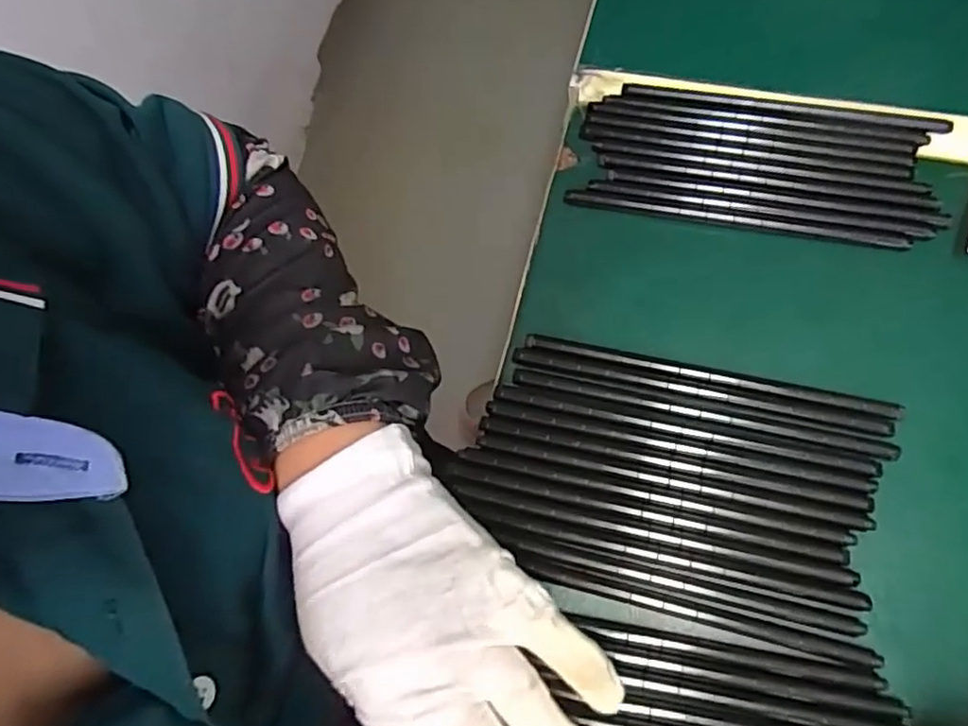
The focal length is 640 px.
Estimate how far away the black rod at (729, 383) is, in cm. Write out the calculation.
Edge pixels: (521, 349), (897, 419)
Real span ≈ 17.8 cm
Span in the image = √((897 − 521)² + (419 − 349)²) = 382 px
Depth = focal length × real span / span in the image = 640 × 17.8 / 382 = 29.8 cm
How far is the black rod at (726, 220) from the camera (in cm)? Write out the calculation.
Edge pixels: (564, 196), (917, 240)
Real span ≈ 18.5 cm
Span in the image = √((917 − 564)² + (240 − 196)²) = 356 px
Depth = focal length × real span / span in the image = 640 × 18.5 / 356 = 33.3 cm
